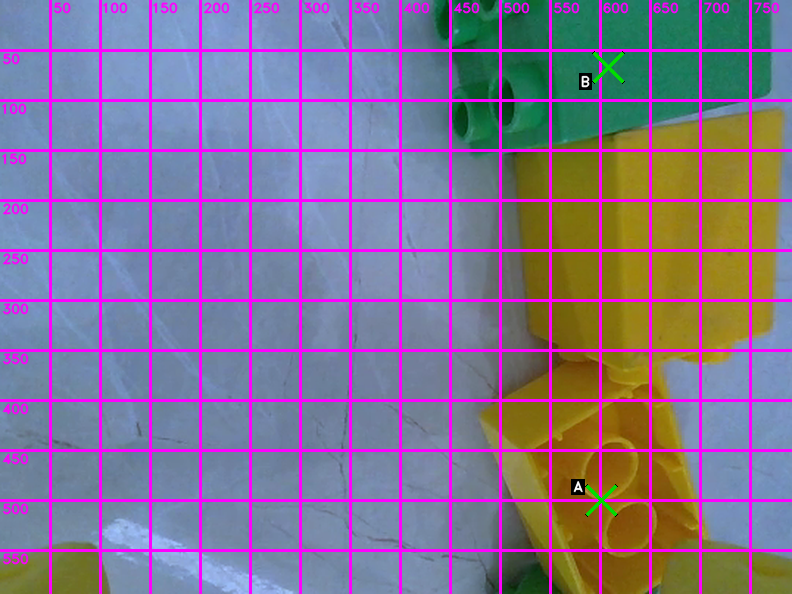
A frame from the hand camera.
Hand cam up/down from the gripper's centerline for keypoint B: up
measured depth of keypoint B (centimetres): 8.1
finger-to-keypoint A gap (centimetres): 5.1
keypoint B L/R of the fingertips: right
